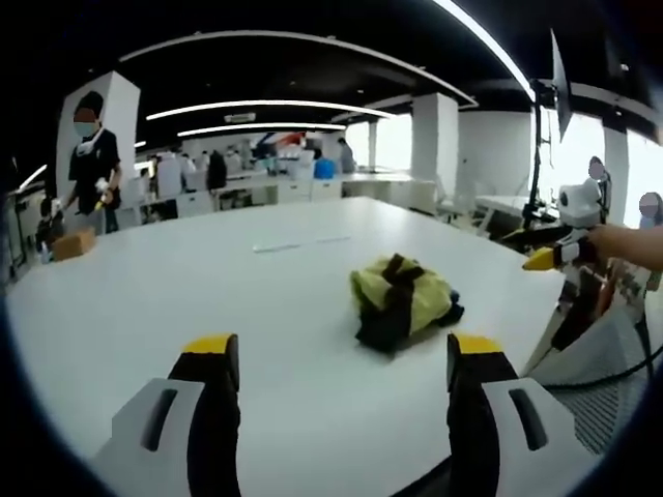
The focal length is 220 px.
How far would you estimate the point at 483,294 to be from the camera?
364 millimetres

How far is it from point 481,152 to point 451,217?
2.035m

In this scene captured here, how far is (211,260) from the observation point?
0.499 meters

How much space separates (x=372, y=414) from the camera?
17.2 centimetres

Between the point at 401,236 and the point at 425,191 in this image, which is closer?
the point at 401,236

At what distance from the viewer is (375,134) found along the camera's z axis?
17.902 ft

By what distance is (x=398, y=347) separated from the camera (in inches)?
10.41

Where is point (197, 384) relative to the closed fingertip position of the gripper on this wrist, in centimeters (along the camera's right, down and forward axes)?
(-5.1, 0.2, -6.8)

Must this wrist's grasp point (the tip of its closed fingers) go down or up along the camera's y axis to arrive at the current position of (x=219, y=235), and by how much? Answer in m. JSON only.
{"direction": "up", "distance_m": 0.082}

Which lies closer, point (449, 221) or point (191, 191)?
point (191, 191)

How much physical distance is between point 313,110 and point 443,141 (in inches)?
144.14

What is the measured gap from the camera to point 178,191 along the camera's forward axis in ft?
6.190

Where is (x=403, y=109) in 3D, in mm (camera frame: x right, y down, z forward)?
(1516, -3282, 4449)

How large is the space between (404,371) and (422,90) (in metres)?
4.811

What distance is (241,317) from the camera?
1.025ft

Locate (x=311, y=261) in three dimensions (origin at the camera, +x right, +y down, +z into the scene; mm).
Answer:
(-70, 39, 514)

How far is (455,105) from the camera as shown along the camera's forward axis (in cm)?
338.7

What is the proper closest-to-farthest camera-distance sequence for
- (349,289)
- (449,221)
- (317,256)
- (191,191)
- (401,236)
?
(349,289), (317,256), (401,236), (191,191), (449,221)

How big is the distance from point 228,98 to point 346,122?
137.23 inches

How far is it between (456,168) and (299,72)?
352.0 centimetres

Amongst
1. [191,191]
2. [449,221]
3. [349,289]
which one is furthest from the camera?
[449,221]

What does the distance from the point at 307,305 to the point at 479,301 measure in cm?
31.5

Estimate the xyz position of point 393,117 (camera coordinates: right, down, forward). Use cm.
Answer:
(133.3, -324.8, 483.8)

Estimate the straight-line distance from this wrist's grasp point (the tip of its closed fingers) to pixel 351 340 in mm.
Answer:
175

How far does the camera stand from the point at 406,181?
3.104m

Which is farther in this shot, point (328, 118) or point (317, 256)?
point (328, 118)

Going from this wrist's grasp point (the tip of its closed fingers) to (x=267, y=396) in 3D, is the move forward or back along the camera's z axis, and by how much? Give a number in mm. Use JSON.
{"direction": "forward", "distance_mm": 65}
